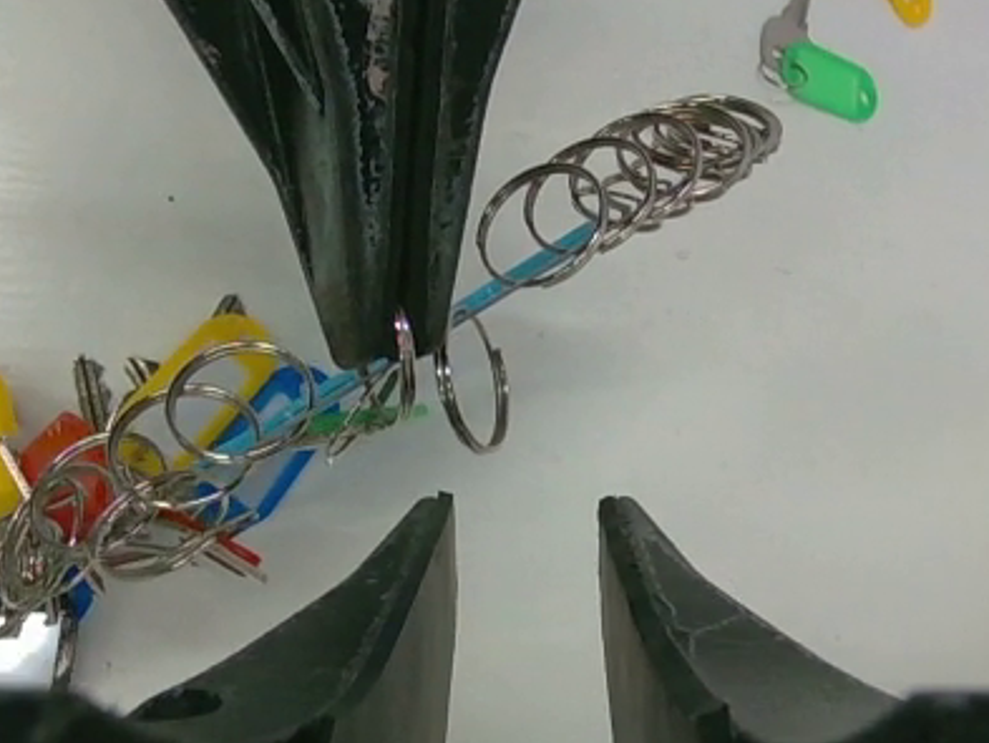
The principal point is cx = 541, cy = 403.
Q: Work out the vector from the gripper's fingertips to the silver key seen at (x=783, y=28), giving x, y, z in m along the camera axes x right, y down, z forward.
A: [0.091, -0.155, 0.211]
